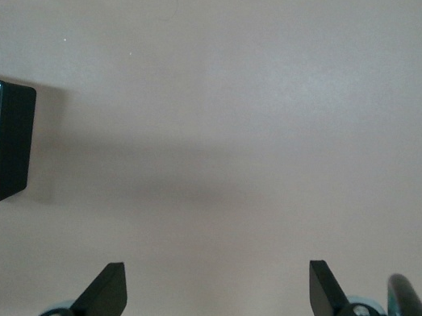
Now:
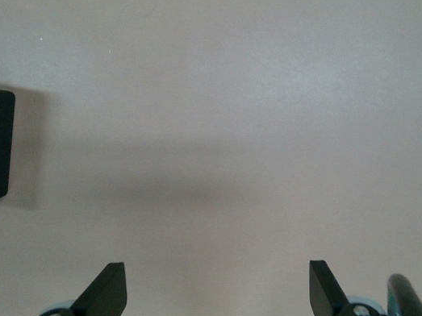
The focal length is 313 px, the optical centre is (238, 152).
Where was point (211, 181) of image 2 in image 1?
[225, 184]
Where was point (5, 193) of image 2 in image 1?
[24, 187]
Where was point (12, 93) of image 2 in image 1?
[34, 90]
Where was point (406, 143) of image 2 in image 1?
[421, 152]
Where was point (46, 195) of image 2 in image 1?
[62, 191]
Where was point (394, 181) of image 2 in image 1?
[407, 190]
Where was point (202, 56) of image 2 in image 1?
[221, 60]
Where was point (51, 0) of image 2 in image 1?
[76, 1]
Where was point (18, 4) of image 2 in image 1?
[45, 4]
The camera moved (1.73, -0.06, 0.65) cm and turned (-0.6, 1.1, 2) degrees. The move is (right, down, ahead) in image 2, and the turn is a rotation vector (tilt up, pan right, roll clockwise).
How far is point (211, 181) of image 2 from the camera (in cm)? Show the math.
Same point in image 1: (225, 184)
Lens distortion: small
Without the rotation = (225, 184) rotated by (0.6, -1.1, -2) degrees = (220, 181)
Shift in x = 220 - 211 = 9 px, too small to triangulate
Estimated depth ≈ 64.8 cm
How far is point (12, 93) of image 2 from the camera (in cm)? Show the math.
Same point in image 1: (34, 90)
Lens distortion: small
Without the rotation = (34, 90) rotated by (0.6, -1.1, -2) degrees = (23, 93)
Shift in x = 23 - 12 = 11 px
Pixels from centre = 23 - 238 = -215 px
Depth = (focal length * move right - pixels from centre * move ahead) / shift = (313 * 1.73 - (-215) * 0.65) / 11 = (541.49 - (-139.75)) / 11 = 681.24 / 11 = 61.9 cm
